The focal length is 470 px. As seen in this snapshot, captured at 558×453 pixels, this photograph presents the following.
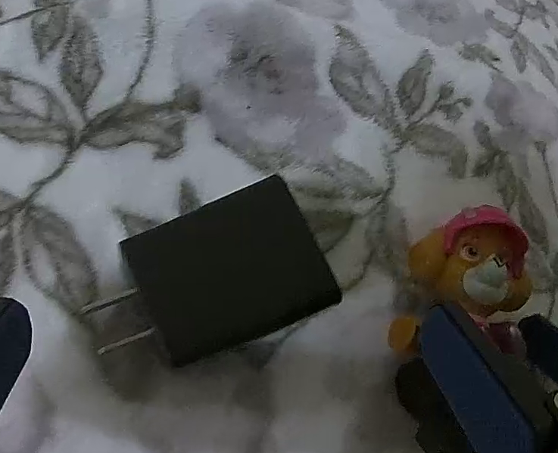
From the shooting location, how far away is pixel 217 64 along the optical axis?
0.571ft

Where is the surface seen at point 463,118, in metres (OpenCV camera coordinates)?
(0.092, -0.050, 0.211)

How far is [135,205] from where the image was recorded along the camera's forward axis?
14.7 cm

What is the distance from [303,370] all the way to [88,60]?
0.136 m

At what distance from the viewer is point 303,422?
0.142 m

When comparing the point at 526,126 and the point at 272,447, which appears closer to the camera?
the point at 272,447

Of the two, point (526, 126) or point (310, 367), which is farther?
point (526, 126)

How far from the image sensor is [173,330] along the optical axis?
11.5cm

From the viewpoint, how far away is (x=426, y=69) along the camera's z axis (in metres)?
0.211

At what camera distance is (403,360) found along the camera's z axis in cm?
16.0

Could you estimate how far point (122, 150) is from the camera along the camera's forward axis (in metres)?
0.152

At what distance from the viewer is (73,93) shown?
5.96 inches

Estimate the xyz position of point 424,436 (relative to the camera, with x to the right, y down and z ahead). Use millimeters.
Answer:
(47, 68, 133)

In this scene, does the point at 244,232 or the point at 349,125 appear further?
the point at 349,125

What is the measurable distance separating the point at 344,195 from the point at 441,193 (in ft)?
0.157

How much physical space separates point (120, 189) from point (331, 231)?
0.245 feet

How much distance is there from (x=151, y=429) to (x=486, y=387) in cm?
9.3
